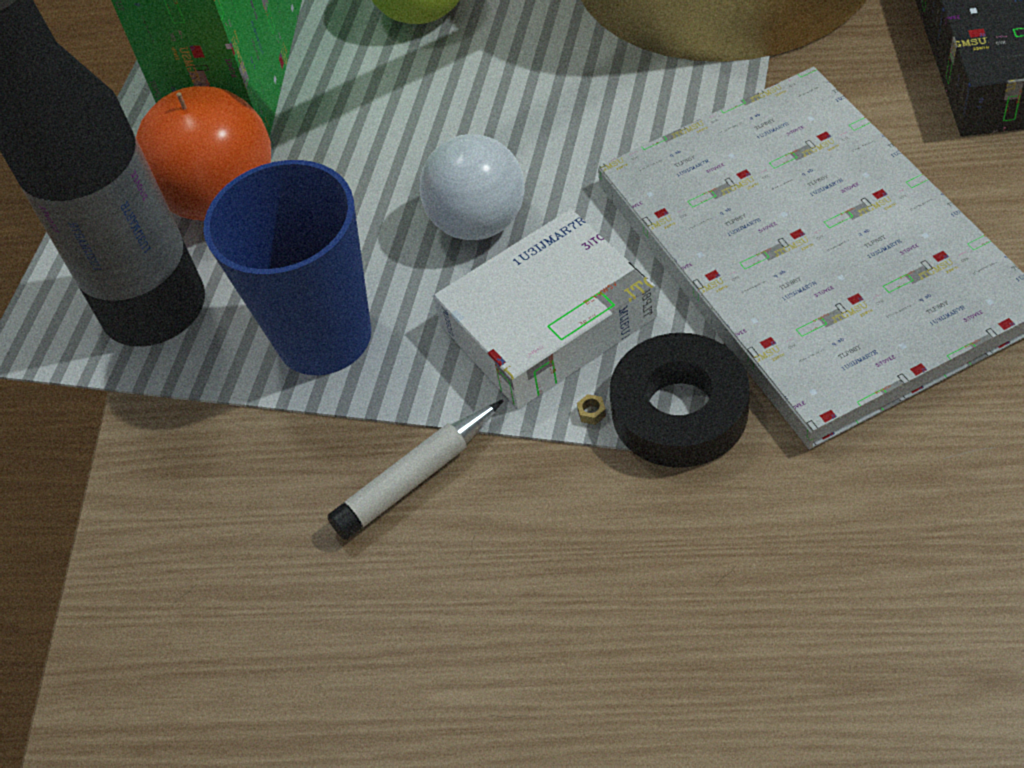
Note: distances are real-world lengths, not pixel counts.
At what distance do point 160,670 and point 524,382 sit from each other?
0.719 ft

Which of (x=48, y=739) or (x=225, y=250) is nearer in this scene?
(x=48, y=739)

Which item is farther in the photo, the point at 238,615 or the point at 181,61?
the point at 181,61

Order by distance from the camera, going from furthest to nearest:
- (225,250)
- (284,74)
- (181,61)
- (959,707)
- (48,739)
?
(284,74) → (181,61) → (225,250) → (48,739) → (959,707)

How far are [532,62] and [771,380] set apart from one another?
28.5 cm

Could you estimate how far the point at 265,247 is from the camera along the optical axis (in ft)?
2.367

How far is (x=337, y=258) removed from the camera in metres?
0.665

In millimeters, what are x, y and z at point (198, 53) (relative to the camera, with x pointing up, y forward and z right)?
(184, 782, -174)

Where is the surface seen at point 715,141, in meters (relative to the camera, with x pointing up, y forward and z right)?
(0.134, 0.777, 0.112)

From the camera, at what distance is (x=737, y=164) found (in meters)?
0.765

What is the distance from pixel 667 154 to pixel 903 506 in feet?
0.791

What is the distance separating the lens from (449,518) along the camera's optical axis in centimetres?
67.7

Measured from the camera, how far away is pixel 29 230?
1975 mm

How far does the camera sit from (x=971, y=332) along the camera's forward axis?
682 millimetres

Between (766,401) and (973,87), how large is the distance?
0.214 meters

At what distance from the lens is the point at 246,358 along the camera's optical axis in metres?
0.747

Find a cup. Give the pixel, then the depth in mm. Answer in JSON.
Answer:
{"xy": [288, 231], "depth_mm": 723}

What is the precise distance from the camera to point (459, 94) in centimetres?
84.7
